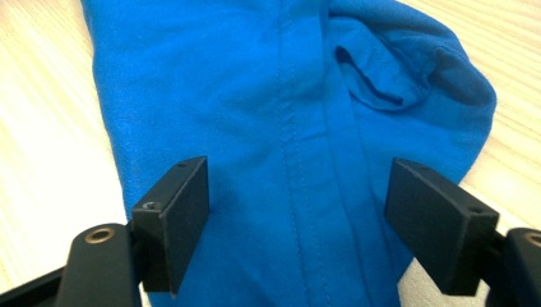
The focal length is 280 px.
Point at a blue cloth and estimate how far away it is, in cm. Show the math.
Location: (303, 88)
Edges: (114, 152), (477, 152)
Span in pixels = 477 − 114 = 363 px
Physical span ≈ 13.0 cm
Depth = focal length × physical span ÷ span in pixels = 280 × 13.0 ÷ 363 = 10.0 cm
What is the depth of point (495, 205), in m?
0.104
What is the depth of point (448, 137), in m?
0.098
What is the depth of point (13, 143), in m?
0.121
